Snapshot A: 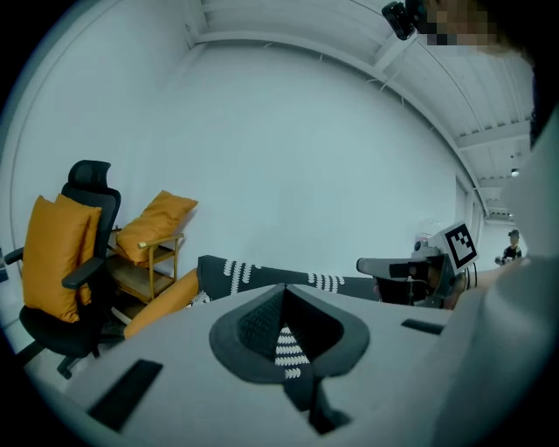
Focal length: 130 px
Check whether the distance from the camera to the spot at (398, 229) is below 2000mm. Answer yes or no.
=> Yes
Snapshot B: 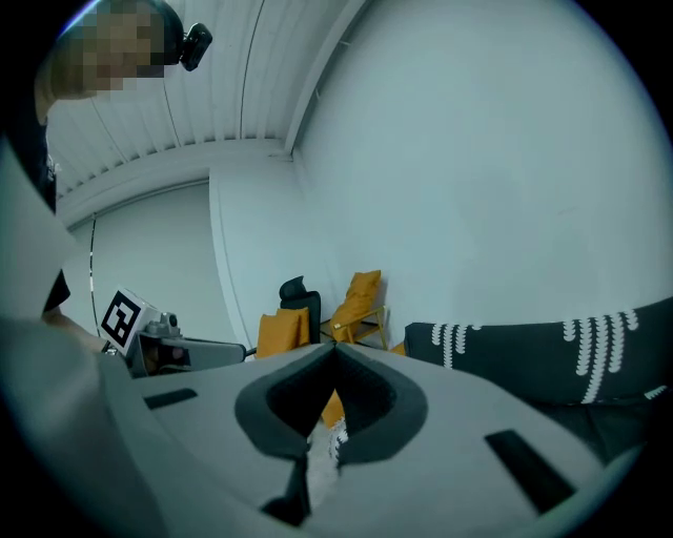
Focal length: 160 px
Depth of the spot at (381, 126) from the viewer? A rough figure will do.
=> 716mm
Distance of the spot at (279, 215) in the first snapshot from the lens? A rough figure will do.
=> 865mm
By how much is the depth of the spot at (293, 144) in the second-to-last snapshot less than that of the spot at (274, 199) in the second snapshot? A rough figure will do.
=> 678mm
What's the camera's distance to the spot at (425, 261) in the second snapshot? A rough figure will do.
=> 723mm
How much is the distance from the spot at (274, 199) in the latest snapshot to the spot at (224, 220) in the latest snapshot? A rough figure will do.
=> 544mm
